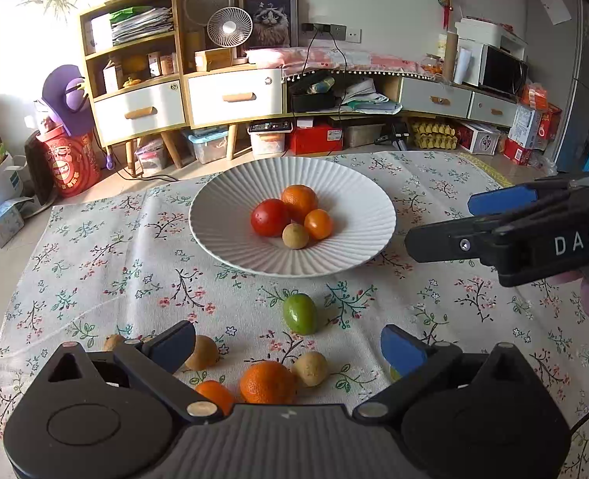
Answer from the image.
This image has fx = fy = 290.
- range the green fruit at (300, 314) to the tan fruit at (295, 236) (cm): 8.3
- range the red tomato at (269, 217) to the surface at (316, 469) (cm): 25.1
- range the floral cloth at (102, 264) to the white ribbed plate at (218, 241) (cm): 14.8
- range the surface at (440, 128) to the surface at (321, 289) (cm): 143.0
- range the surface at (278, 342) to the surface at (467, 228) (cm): 16.6
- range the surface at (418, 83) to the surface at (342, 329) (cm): 128.0
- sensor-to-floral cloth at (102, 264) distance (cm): 27.0
